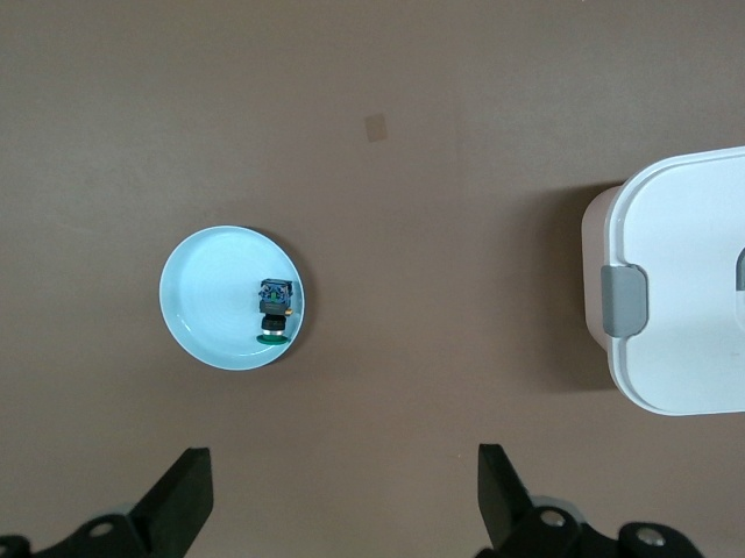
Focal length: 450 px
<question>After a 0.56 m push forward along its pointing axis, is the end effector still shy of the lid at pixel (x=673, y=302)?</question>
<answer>no</answer>
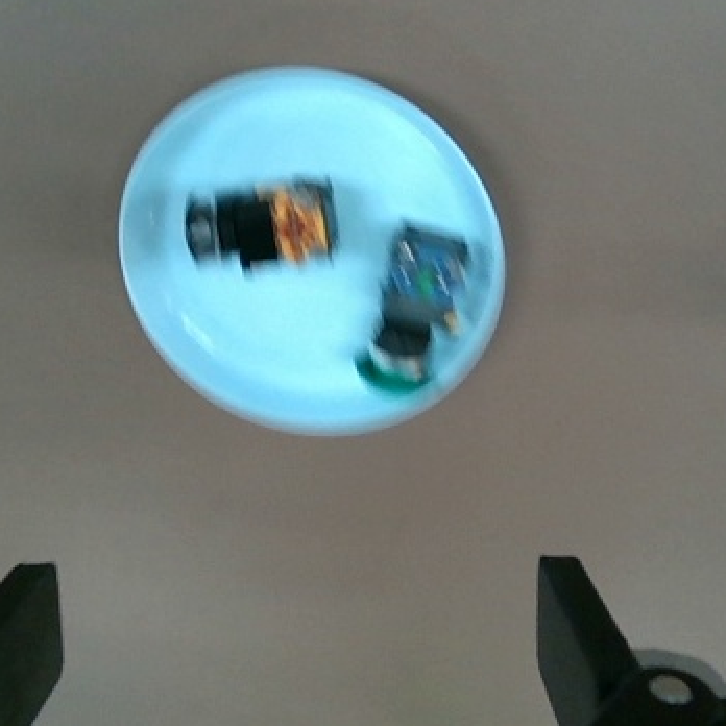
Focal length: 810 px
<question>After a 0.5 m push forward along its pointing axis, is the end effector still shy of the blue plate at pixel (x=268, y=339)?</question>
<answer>no</answer>
